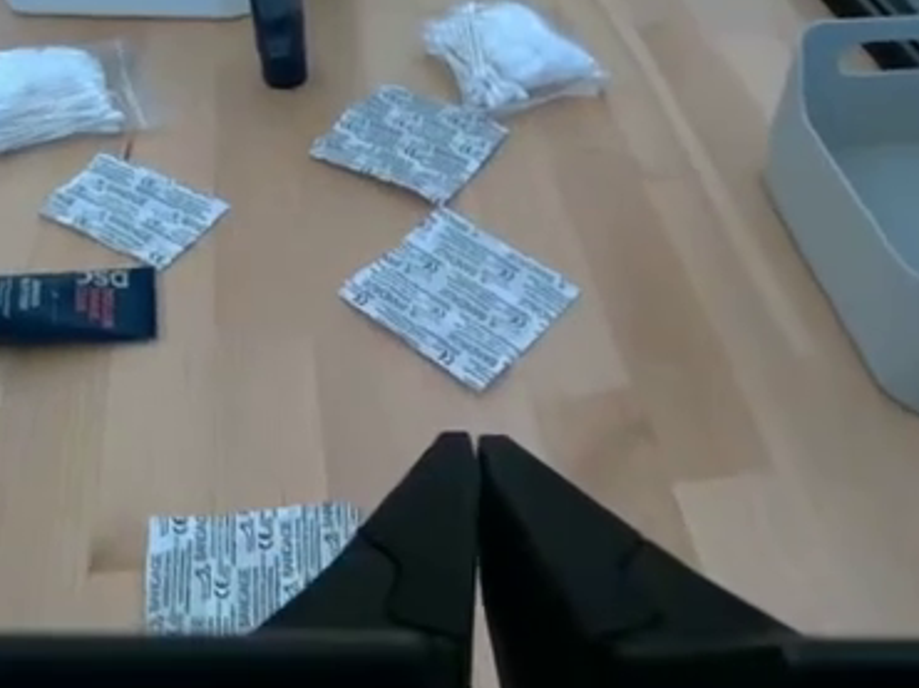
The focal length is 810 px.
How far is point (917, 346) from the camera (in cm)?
33.4
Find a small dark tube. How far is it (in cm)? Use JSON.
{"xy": [43, 309], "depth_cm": 36.7}
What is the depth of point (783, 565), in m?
0.311
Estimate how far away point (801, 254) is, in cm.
41.6
